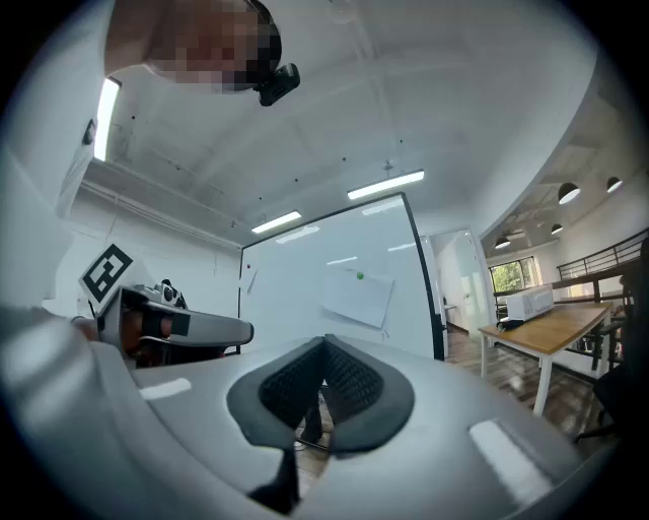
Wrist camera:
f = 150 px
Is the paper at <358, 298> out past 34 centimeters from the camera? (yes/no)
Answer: Yes.
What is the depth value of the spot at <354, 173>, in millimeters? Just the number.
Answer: 2859
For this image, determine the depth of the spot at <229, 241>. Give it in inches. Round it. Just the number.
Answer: 147
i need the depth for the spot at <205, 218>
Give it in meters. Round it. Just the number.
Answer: 3.02
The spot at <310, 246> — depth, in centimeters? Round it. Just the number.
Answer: 82
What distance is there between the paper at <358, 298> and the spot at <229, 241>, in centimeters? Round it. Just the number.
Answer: 417
